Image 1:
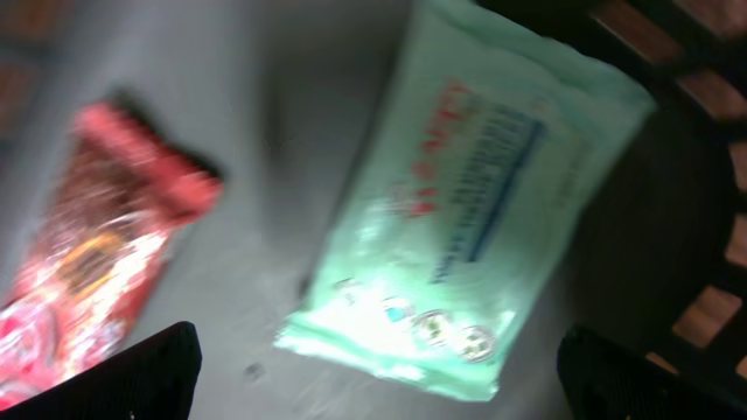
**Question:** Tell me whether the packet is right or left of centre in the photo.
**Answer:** Right

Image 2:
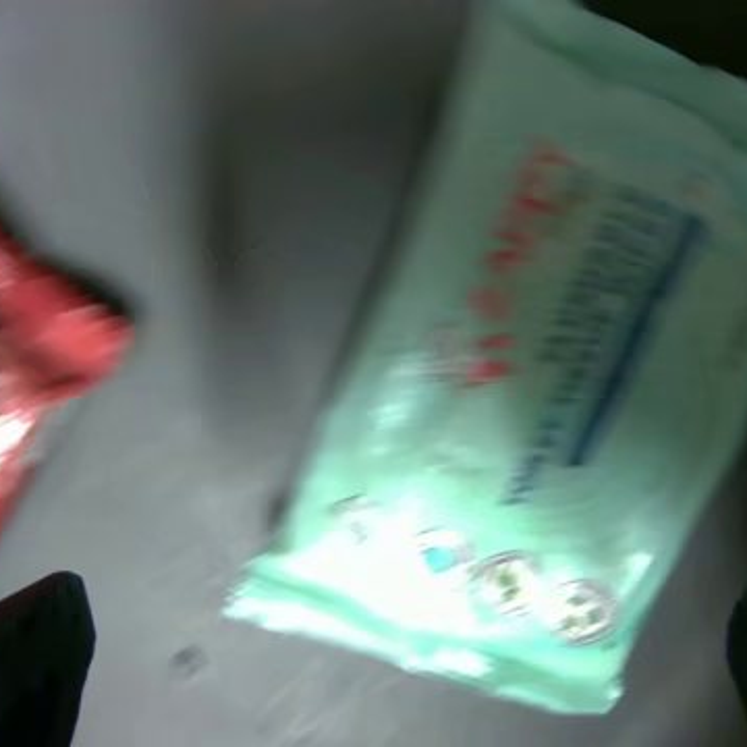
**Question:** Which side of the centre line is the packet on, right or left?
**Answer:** Right

